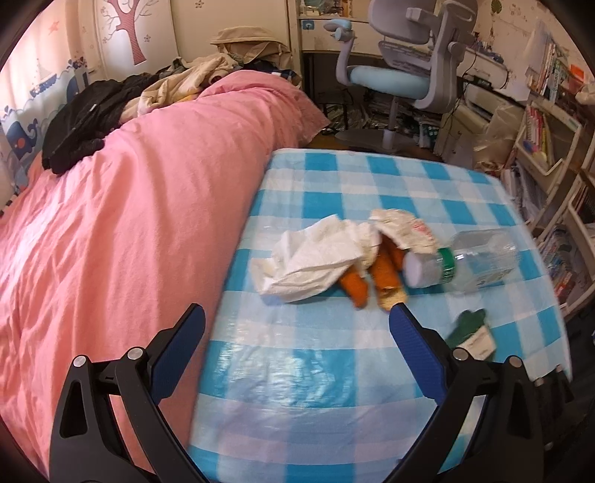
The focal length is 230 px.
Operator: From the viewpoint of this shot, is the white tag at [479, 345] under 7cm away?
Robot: no
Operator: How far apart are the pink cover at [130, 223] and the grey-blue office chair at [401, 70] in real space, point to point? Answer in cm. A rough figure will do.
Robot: 79cm
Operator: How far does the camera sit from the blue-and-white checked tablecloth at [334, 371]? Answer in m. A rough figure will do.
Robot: 0.18m
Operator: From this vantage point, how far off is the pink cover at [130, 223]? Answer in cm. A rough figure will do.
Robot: 23cm
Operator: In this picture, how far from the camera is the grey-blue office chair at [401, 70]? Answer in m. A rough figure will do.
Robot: 0.51m
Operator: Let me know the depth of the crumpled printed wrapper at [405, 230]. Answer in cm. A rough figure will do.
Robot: 21cm
